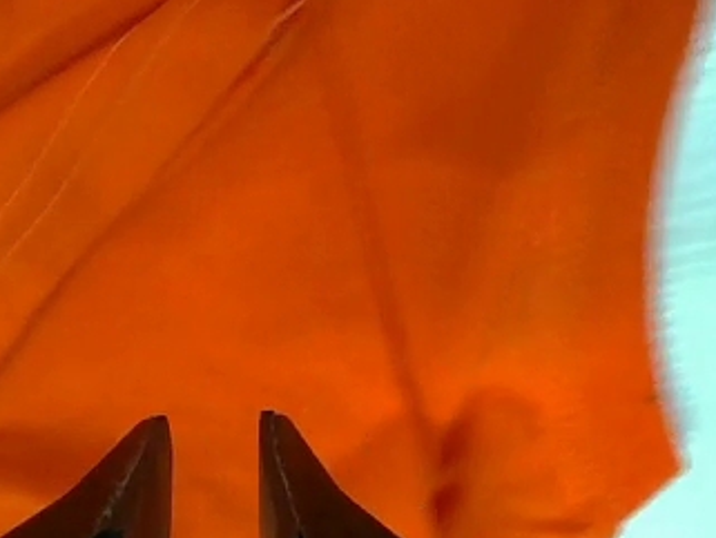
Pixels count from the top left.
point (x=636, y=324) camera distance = 21.2 cm
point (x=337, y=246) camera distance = 19.8 cm
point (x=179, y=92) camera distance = 17.7 cm
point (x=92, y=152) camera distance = 18.2 cm
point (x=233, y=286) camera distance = 20.1 cm
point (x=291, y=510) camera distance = 10.1 cm
